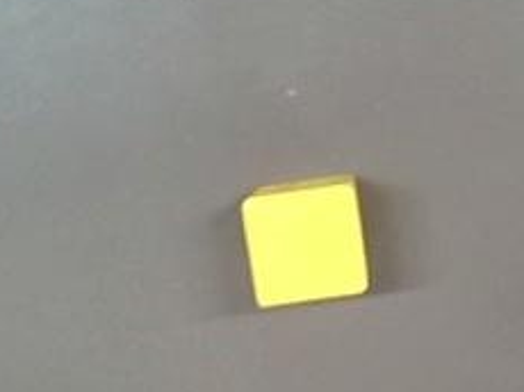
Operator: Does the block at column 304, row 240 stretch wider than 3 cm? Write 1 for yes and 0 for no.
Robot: 1
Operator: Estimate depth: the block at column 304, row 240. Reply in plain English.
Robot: The camera is 39 cm from the block at column 304, row 240.
